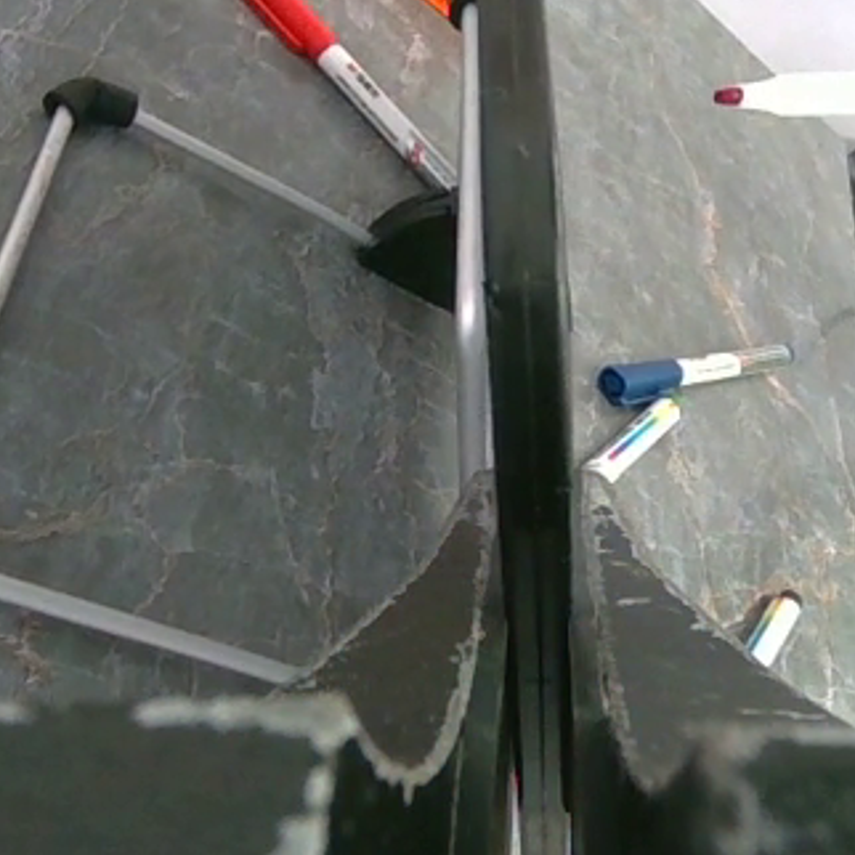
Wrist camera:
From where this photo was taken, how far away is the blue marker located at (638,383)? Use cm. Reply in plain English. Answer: It's 40.7 centimeters away.
